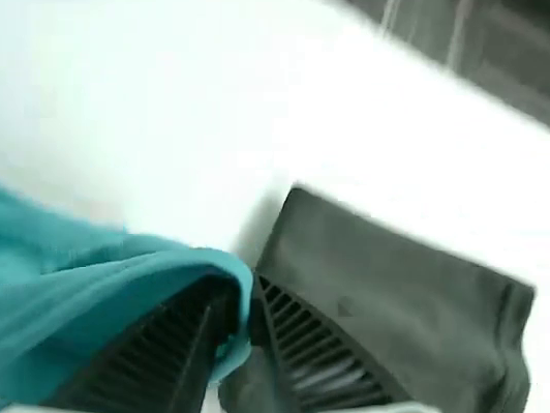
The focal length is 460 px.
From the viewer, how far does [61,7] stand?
1.005 feet

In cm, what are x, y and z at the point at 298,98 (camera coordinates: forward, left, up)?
(34.6, -1.7, 7.9)

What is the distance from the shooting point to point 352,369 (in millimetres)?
91

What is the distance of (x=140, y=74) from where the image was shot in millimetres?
312

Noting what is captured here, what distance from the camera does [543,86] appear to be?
138.0cm

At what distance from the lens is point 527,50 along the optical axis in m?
1.402

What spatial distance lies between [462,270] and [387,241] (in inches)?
2.23

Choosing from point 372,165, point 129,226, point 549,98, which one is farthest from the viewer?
point 549,98

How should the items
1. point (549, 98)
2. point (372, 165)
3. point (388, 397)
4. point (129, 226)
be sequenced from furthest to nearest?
point (549, 98), point (372, 165), point (129, 226), point (388, 397)

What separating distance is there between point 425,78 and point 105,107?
0.824 feet

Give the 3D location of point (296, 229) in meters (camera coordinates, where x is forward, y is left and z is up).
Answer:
(0.287, -0.013, -0.014)

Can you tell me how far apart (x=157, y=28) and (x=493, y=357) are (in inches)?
12.11

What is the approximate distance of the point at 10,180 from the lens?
0.887ft

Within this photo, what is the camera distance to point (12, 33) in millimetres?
292

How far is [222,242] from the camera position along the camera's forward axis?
0.300m

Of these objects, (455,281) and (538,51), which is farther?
(538,51)

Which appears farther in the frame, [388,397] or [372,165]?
[372,165]

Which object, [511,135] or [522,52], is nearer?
[511,135]

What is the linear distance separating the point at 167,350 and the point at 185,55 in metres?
0.268

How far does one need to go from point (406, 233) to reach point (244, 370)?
0.540ft

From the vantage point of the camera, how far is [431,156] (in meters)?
0.370

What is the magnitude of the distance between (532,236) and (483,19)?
1.214m

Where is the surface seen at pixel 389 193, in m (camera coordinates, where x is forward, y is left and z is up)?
(0.349, -0.085, 0.010)
